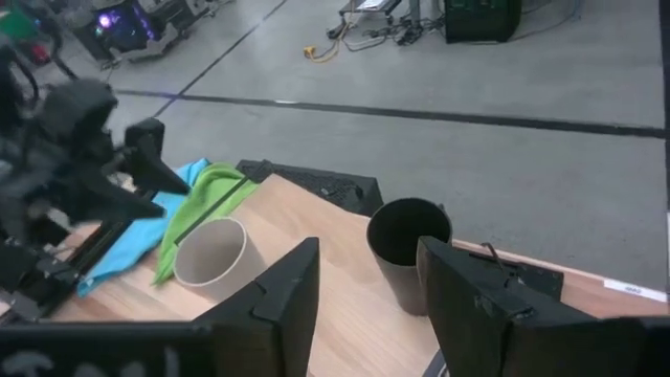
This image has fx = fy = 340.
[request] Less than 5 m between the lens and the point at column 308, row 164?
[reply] yes
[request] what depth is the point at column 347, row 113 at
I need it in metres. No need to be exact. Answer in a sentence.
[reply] From the viewpoint of this photo, the point at column 347, row 113 is 2.44 m away.
